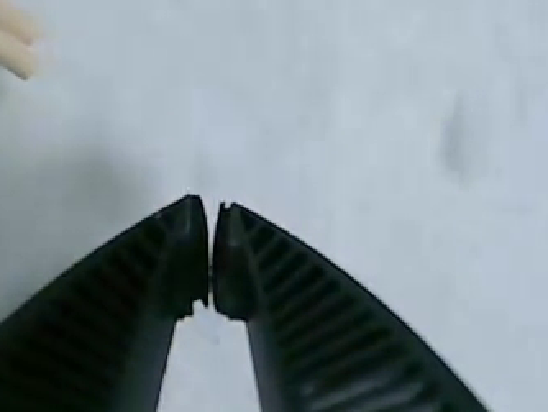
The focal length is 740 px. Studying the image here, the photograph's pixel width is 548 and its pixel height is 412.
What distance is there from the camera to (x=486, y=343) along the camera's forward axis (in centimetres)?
18.9

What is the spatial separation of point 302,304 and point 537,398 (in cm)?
11.1

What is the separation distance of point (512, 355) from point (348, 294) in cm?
9.9

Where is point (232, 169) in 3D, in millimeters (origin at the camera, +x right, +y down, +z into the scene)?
(-9, -8, 163)

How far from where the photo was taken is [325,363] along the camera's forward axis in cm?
9.7

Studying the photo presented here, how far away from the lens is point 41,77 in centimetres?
15.0

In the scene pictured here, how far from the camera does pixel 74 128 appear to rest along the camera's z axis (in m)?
0.152

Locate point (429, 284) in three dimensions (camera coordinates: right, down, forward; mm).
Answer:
(38, 19, 184)

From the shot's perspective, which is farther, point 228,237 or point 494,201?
point 494,201

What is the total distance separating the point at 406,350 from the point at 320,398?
0.57 inches

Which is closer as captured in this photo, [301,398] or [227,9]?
[301,398]

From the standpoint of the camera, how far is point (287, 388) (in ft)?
0.308

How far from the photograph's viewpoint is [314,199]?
0.563 ft

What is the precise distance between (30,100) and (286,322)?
0.078m

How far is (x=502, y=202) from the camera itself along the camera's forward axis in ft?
0.613

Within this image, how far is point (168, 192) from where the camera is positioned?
0.520 feet

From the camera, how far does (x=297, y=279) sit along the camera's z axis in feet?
0.369

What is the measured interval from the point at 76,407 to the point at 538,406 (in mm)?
137

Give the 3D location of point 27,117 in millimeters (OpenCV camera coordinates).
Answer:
(-50, -18, 149)
